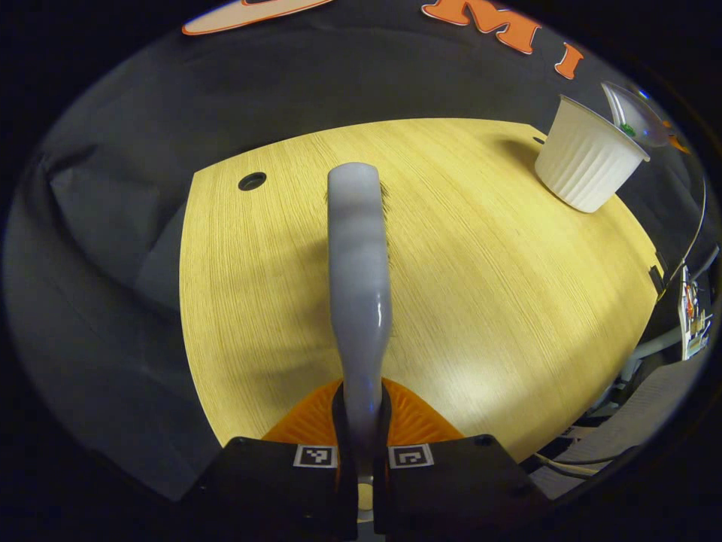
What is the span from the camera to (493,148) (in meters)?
0.313

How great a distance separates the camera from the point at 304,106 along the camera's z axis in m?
0.266

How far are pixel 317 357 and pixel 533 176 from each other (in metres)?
0.418

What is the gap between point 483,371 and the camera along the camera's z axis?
16.6cm

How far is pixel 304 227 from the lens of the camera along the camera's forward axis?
0.238m

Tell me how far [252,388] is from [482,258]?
0.833ft

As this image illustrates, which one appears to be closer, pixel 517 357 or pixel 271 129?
pixel 517 357

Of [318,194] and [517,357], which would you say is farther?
[318,194]

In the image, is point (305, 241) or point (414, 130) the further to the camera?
point (414, 130)

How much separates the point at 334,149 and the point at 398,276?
9.30 inches

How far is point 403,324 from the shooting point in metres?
0.189

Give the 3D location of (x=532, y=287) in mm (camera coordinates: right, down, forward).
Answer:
(176, 19, 198)

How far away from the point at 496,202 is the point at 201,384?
396 mm

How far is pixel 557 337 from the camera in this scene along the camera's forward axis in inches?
6.77

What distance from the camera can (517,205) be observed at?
9.81 inches

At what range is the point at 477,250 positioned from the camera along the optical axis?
0.220 metres

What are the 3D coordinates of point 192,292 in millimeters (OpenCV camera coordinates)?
(-179, 25, 207)
